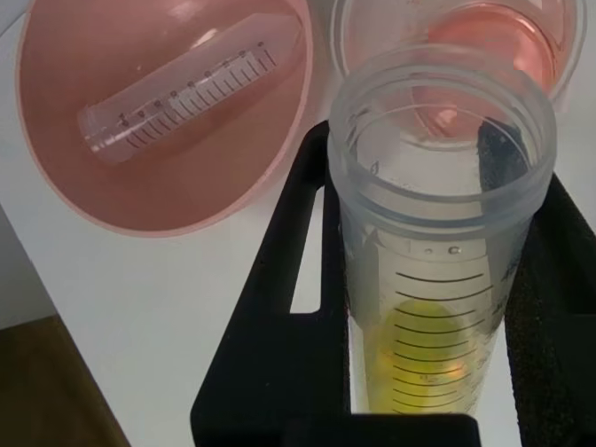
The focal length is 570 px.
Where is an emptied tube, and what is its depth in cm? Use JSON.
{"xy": [184, 89], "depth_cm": 27.9}
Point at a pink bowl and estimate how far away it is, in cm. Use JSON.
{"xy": [69, 135], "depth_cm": 28.2}
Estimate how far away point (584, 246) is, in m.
0.088
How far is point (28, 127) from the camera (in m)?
0.267
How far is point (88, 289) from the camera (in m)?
0.352
